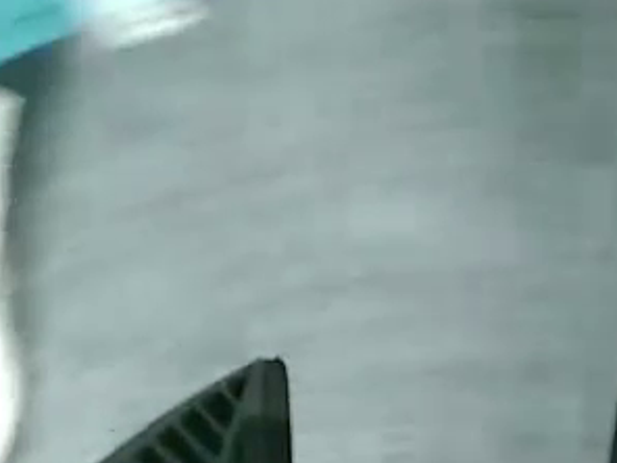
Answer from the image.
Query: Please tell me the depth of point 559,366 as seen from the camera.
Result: The distance from the camera to point 559,366 is 9.6 inches.
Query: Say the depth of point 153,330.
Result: The range from the camera to point 153,330 is 9.7 inches.
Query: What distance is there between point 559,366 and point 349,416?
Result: distance from point 559,366 to point 349,416 is roughly 2.2 inches
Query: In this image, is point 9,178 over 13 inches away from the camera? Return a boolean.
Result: false
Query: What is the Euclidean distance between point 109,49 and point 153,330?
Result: As the crow flies, point 109,49 to point 153,330 is 2.9 inches.
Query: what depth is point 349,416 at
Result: Along the camera's viewing axis, point 349,416 is 9.7 inches out.
